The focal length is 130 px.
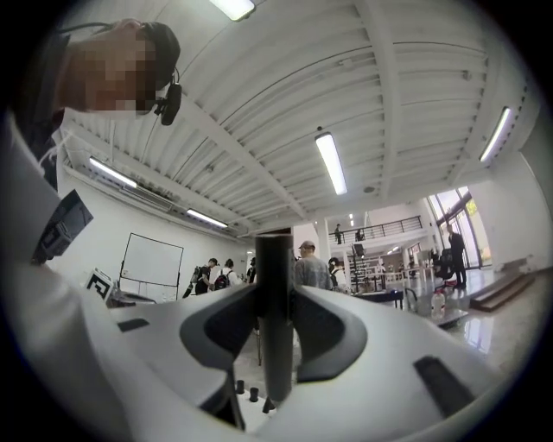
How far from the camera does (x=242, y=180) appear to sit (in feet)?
7.57

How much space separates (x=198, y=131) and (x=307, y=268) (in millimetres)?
2136

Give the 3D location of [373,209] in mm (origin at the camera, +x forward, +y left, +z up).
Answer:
(2536, -2247, 243)

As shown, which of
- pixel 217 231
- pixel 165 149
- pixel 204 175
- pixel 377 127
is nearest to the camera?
pixel 377 127

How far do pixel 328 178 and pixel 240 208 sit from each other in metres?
2.25

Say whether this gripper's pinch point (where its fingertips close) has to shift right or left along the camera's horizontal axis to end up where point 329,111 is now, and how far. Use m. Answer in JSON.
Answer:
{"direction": "right", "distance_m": 0.605}

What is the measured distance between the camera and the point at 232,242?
483.9 centimetres

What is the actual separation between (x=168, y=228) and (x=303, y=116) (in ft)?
13.80

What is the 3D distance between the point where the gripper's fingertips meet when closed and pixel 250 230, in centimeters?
425.1

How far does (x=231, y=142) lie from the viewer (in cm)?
144.6

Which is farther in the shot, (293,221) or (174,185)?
(293,221)

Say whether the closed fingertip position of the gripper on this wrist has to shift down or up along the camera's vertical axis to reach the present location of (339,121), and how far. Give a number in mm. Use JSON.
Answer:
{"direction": "up", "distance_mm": 1217}

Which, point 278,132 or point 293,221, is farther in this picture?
point 293,221

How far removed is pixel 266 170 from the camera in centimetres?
202.2

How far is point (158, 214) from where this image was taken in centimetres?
269.6

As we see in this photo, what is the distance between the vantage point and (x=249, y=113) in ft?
3.89

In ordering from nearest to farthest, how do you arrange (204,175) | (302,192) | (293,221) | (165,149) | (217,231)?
(165,149), (204,175), (302,192), (293,221), (217,231)

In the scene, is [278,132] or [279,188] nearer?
[278,132]

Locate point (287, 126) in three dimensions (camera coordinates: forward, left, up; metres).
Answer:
(1.340, -0.138, 1.121)

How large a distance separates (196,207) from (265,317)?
386.3cm

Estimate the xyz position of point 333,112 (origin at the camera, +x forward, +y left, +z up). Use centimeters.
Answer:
(112.2, -64.1, 120.2)

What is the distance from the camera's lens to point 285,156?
178.1 cm

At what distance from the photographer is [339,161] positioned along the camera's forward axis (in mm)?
1384

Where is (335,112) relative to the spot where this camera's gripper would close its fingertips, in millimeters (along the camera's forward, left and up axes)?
(1008, -677, 1255)

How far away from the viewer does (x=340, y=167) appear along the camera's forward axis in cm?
148.7

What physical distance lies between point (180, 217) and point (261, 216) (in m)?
2.58

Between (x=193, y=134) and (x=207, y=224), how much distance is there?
3403 mm
